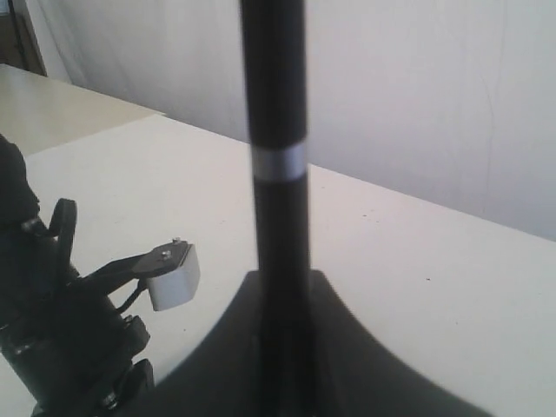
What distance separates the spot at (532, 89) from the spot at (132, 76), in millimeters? Straight line: 1183 mm.
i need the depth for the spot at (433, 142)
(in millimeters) I'd say 619 mm.
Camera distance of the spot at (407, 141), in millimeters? Around 654 mm.
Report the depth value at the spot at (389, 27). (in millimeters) It's about 598 mm away.
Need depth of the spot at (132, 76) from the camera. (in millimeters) Its depth is about 1372 mm.
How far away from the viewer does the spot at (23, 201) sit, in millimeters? It's roughly 257 mm from the lens.
